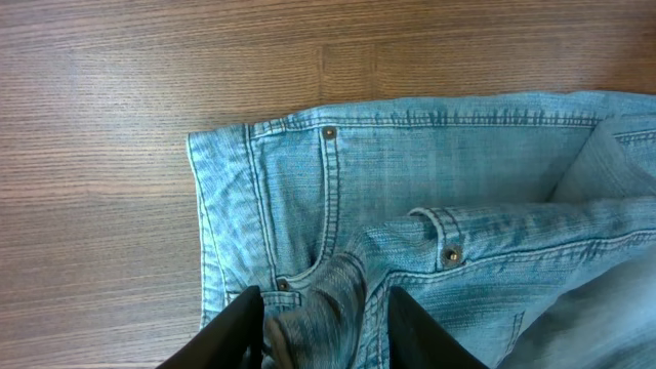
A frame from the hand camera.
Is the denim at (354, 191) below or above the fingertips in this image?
above
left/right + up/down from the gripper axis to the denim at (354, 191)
1.8 cm right and 3.1 cm down
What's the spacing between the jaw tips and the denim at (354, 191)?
13.6 cm
